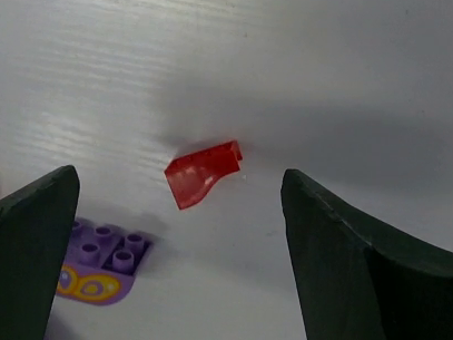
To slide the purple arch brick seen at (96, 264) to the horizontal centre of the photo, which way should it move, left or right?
Right
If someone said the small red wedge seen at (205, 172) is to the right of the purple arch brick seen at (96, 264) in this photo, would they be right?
Yes
